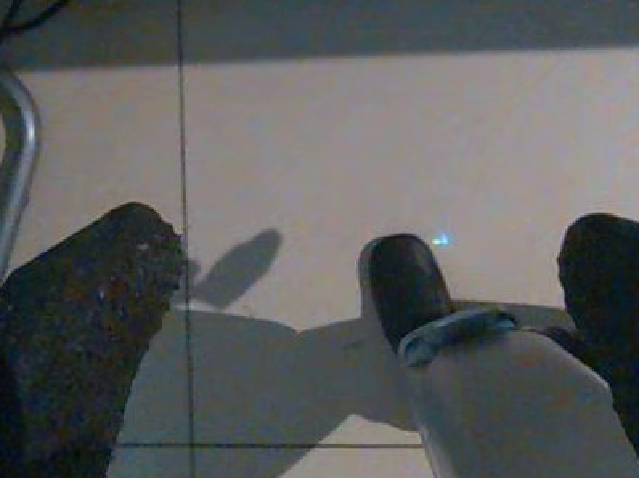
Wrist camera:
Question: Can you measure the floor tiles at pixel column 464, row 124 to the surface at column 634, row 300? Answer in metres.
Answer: ~0.551 metres

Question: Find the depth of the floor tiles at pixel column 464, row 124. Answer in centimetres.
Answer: ~61.6 centimetres

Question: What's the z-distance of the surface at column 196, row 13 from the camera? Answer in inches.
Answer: ~24.4 inches

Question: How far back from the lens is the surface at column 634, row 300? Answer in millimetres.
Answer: ~86 millimetres

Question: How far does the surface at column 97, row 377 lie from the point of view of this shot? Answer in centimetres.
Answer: ~7.7 centimetres

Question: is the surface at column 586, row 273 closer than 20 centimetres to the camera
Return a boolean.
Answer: true

